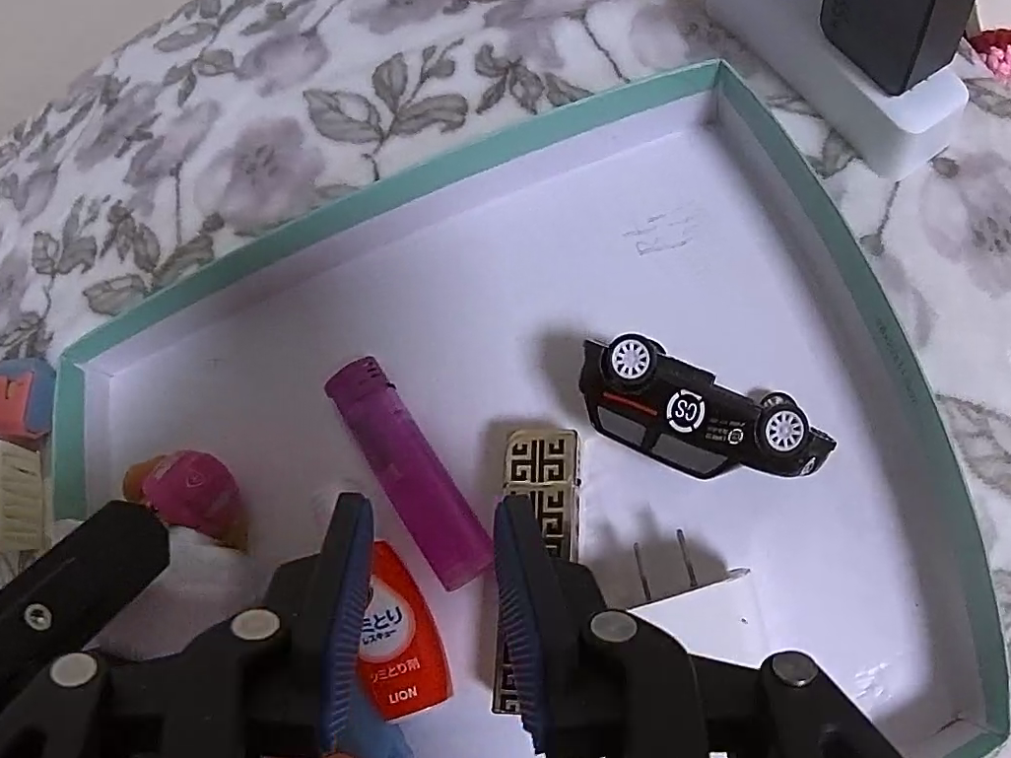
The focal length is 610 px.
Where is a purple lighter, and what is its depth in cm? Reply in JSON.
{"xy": [450, 536], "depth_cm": 16.9}
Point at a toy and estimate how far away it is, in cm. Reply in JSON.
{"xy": [647, 398], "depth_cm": 14.5}
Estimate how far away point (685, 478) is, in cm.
16.2
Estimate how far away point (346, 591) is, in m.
0.088
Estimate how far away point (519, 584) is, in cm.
9.1
